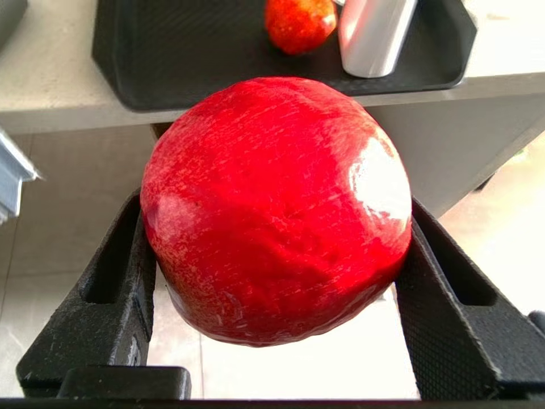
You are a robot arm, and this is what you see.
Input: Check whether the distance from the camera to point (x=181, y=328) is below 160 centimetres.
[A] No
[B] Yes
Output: B
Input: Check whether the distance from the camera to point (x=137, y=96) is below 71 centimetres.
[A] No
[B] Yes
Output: B
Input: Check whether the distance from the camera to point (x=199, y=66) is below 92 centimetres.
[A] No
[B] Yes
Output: B
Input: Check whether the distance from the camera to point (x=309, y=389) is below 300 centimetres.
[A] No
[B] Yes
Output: B
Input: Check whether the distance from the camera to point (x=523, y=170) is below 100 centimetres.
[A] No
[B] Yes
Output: A
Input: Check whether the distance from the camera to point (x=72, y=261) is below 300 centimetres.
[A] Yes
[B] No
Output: A
